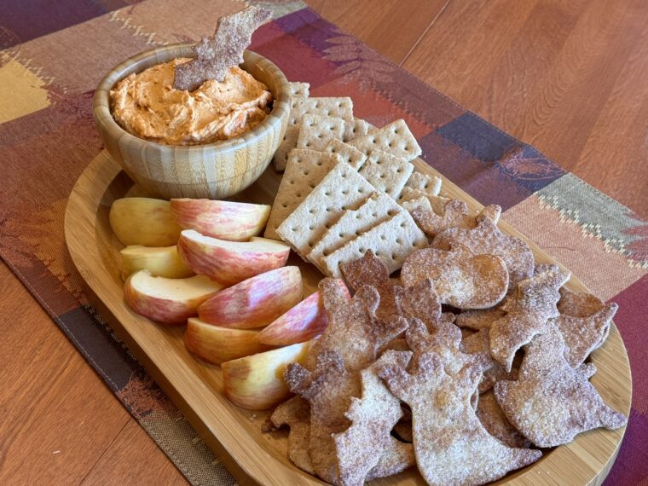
[INFO] the striped bowl located at (196,159) width (inches): 4.8
[INFO] point-to-point distance the apple slice located at (230,257)–the wooden serving tray located at (244,424) (inches): 4.3
[INFO] the apple slice located at (230,257) tip-to-tip length (inches): 2.8
[INFO] object width the wooden serving tray located at (244,424) (inches): 9.2
[INFO] gripper opening for the apple slice located at (230,257) (inches): 1.1
